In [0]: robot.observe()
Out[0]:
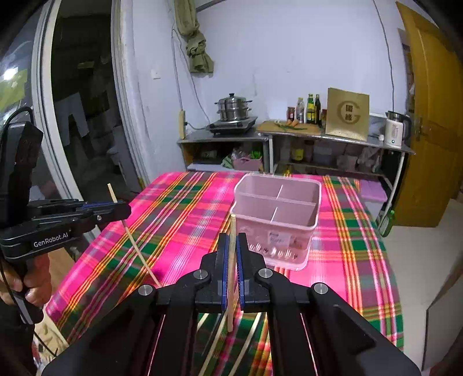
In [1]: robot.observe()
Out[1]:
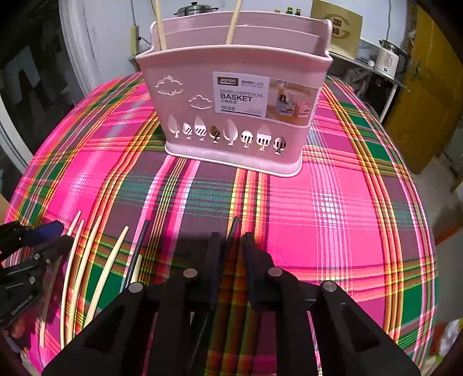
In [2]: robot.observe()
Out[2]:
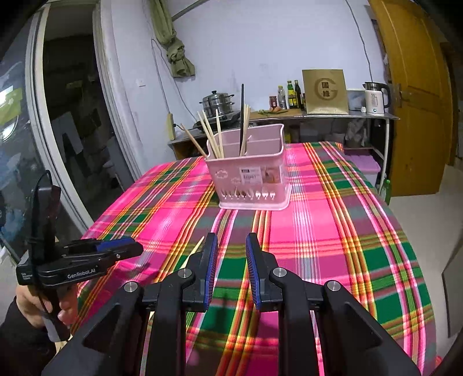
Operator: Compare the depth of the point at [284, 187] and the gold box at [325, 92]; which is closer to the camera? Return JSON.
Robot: {"result": "point at [284, 187]"}
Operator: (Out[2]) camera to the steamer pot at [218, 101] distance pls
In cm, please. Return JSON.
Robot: {"result_cm": 128.6}
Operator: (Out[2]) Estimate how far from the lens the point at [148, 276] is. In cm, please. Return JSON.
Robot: {"result_cm": 25.2}
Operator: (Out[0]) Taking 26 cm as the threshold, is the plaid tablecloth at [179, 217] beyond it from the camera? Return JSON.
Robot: {"result": true}
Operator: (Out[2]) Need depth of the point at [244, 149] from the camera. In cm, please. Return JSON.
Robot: {"result_cm": 33.0}
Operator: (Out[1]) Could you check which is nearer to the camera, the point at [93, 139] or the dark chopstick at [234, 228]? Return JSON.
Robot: {"result": "dark chopstick at [234, 228]"}
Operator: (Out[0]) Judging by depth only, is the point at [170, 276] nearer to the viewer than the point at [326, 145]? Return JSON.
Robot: {"result": true}
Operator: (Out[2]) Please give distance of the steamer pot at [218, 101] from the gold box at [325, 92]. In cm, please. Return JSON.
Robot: {"result_cm": 80.9}
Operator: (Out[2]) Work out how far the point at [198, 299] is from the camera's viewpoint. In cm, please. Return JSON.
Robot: {"result_cm": 6.5}
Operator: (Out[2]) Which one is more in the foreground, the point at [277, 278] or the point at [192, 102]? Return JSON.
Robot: {"result": "point at [277, 278]"}
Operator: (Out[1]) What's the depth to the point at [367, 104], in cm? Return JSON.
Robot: {"result_cm": 93.6}
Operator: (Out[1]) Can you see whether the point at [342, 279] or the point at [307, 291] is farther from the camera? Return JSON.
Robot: {"result": "point at [342, 279]"}
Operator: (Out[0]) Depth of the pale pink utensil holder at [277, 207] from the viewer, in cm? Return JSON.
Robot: {"result_cm": 30.3}
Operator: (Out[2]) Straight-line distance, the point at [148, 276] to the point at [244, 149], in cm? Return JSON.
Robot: {"result_cm": 28.8}
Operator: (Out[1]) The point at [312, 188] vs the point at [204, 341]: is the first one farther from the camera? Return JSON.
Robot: {"result": true}
